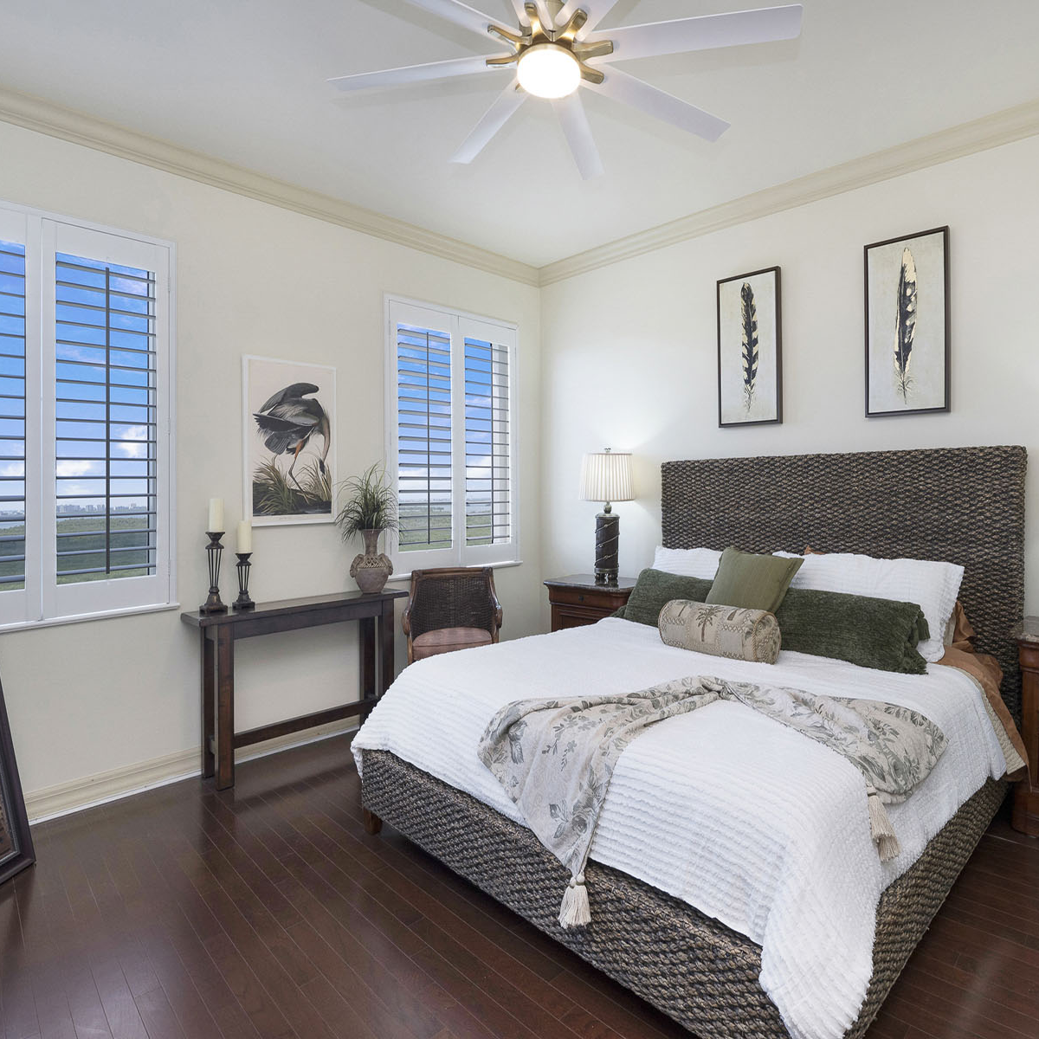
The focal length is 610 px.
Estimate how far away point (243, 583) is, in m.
3.167
